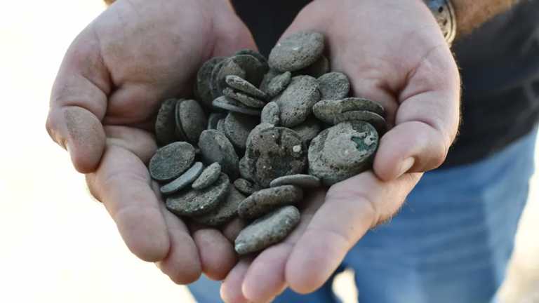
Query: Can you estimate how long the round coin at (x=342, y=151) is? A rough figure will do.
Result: 1 inch or so.
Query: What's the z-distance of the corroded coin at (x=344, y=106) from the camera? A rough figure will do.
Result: Close to 13 inches.
